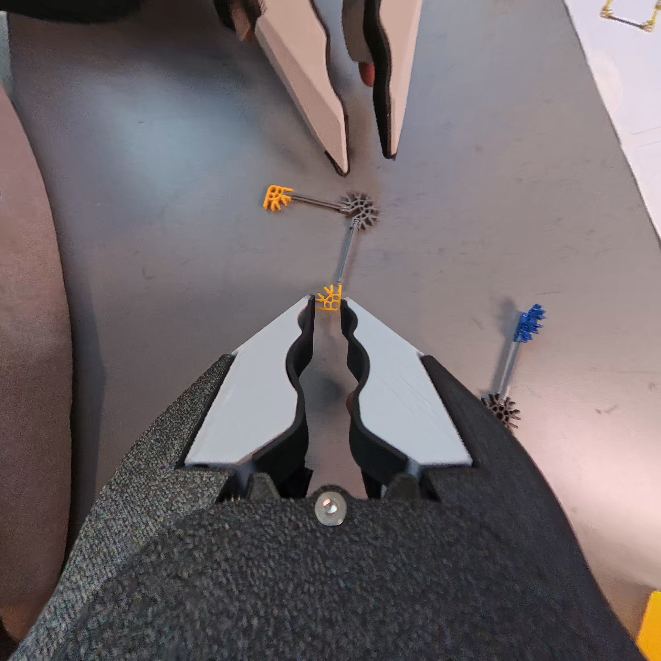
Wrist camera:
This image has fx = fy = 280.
What distance is the spot at pixel (x=133, y=452) from the camera at, in cm? Roughly is fine.
7 centimetres.
Find the depth of the spot at pixel (x=585, y=510). Report lengths in cm. Roughly is fine.
15 centimetres.
does the spot at pixel (x=499, y=306) sit closer to the lens than the spot at pixel (x=0, y=36) does
Yes or no?
Yes.
Camera distance of the spot at pixel (x=460, y=159), in cm? Roughly is fine.
17 centimetres.
